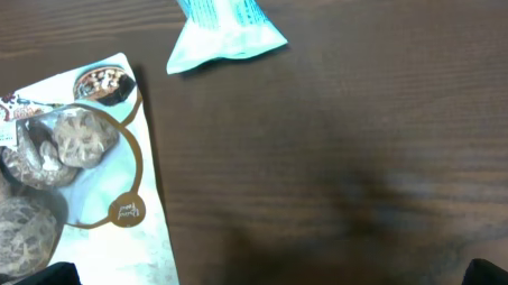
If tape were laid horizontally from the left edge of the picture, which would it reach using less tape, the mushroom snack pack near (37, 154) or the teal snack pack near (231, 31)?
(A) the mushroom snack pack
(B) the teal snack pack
A
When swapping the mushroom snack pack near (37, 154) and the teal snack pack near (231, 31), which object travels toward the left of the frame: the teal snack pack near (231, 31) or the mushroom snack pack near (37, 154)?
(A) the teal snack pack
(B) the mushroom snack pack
A
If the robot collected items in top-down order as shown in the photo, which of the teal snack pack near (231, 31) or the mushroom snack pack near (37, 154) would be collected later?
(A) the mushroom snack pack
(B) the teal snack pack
A
